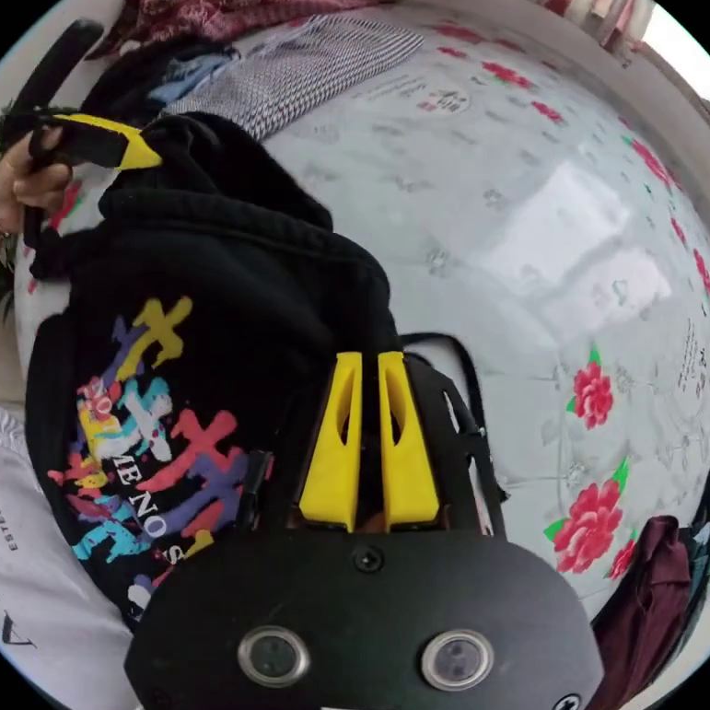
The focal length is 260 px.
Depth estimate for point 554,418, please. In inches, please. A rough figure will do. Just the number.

9

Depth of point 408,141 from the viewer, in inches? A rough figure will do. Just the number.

12

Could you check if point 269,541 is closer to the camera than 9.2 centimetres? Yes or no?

Yes.

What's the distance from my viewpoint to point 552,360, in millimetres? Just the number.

246

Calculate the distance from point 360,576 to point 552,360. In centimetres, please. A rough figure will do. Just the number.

31

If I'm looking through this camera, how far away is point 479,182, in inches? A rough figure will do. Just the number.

11

